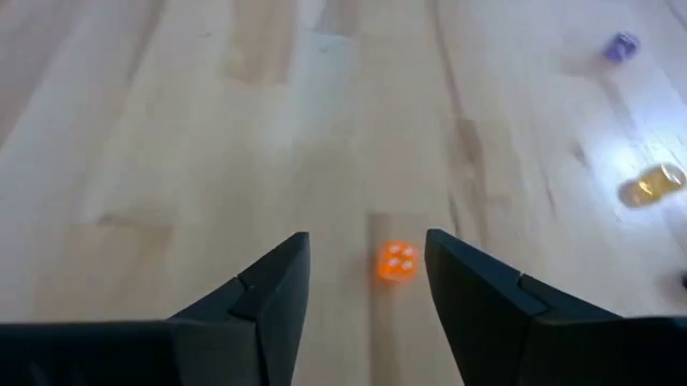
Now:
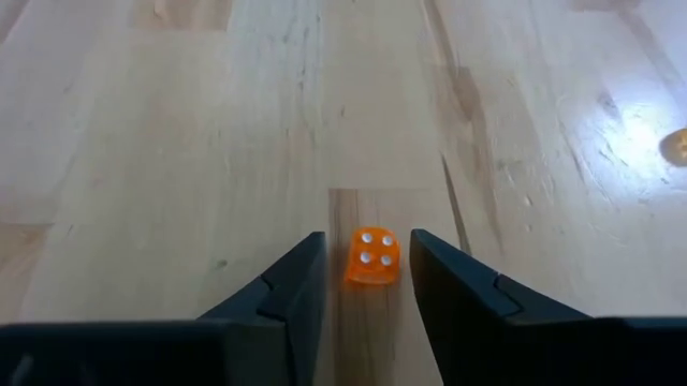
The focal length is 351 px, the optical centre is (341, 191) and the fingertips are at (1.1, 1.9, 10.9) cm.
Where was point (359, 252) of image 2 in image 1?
[388, 260]
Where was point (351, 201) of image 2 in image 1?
[383, 222]
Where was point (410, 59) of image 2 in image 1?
[429, 111]
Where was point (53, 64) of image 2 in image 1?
[165, 107]
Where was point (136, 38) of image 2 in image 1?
[223, 88]
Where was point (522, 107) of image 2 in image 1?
[513, 155]
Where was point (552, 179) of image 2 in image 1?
[531, 214]
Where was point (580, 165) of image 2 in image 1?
[554, 204]
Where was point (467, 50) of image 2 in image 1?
[473, 107]
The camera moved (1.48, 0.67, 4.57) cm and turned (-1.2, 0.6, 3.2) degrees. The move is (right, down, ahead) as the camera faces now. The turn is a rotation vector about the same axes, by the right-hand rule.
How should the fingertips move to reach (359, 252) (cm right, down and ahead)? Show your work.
In image 1: (388, 260)
Lens distortion: small
Without the rotation = (388, 260) rotated by (1.2, -0.6, -3.2) degrees = (388, 250)
Disparity in x = 388 - 359 = 29 px
Pixels from centre = 388 - 341 = 47 px
Depth = (focal length × move right - pixels from centre × move ahead) / disparity = (351 × 1.48 - 47 × 4.57) / 29 = (519.48 - 214.79) / 29 = 304.69 / 29 = 10.5 cm
Right of the camera = (x - centre x) × depth / focal length = (359 - 341) × 10.5 / 351 = 0.5 cm
Down from the camera = (y - centre y) × depth / focal length = (252 - 191) × 10.5 / 351 = 1.8 cm
From the fingertips = (right, down, depth) - fingertips = (0.5, 1.8, 10.5) - (1.1, 1.9, 10.9) = (-0.6, -0.1, -0.4) cm
Between the fingers? yes
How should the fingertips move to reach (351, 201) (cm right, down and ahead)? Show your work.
In image 1: (383, 222)
Lens distortion: small
Without the rotation = (383, 222) rotated by (1.2, -0.6, -3.2) degrees = (381, 212)
Disparity in x = 381 - 351 = 30 px
Pixels from centre = 381 - 341 = 40 px
Depth = (focal length × move right - pixels from centre × move ahead) / disparity = (351 × 1.48 - 40 × 4.57) / 30 = (519.48 - 182.8) / 30 = 336.68 / 30 = 11.2 cm
Right of the camera = (x - centre x) × depth / focal length = (351 - 341) × 11.2 / 351 = 0.3 cm
Down from the camera = (y - centre y) × depth / focal length = (201 - 191) × 11.2 / 351 = 0.3 cm
From the fingertips = (right, down, depth) - fingertips = (0.3, 0.3, 11.2) - (1.1, 1.9, 10.9) = (-0.8, -1.6, 0.3) cm
Between the fingers? maybe
